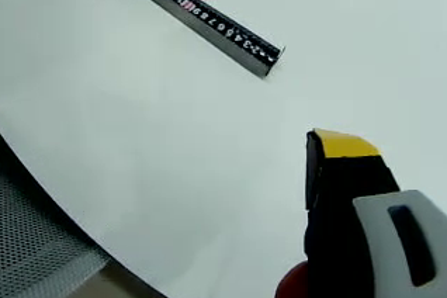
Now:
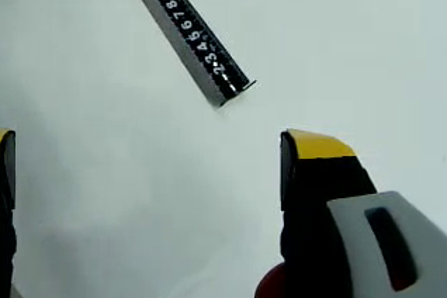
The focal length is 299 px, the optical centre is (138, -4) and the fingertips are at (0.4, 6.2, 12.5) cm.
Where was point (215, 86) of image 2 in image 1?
[258, 62]
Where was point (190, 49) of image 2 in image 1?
[232, 43]
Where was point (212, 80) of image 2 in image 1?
[255, 59]
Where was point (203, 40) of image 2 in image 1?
[236, 33]
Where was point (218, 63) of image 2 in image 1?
[254, 46]
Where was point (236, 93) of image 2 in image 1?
[274, 61]
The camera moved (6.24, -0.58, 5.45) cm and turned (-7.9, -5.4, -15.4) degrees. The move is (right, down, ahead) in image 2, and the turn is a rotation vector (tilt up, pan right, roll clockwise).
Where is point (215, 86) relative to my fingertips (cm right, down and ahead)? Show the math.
In image 1: (258, 62)
Lens distortion: too large to triangulate
Depth ≈ 18.6 cm
Right of the camera ≈ 5.0 cm
Down from the camera ≈ 6.0 cm
From the fingertips = (right, down, depth) - fingertips = (5.0, 6.0, 18.6) - (0.4, 6.2, 12.5) = (4.6, -0.2, 6.1) cm
Between the fingers? no
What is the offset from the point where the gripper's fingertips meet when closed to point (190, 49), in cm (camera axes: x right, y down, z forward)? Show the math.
In image 1: (232, 43)
Lens distortion: small
With the camera's turn undone = (232, 43) rotated by (7.9, 5.4, 15.4) degrees = (251, 30)
Disparity in x = 251 - 190 = 61 px
Pixels from centre = 251 - 138 = 113 px
Depth = (focal length * move right - pixels from centre * move ahead) / disparity = (299 * 6.24 - 113 * 5.45) / 61 = (1865.76 - 615.85) / 61 = 1249.91 / 61 = 20.5 cm
Right of the camera ≈ 3.6 cm
Down from the camera ≈ 3.8 cm
From the fingertips = (right, down, depth) - fingertips = (3.6, 3.8, 20.5) - (0.4, 6.2, 12.5) = (3.2, -2.4, 8.0) cm
Between the fingers? no
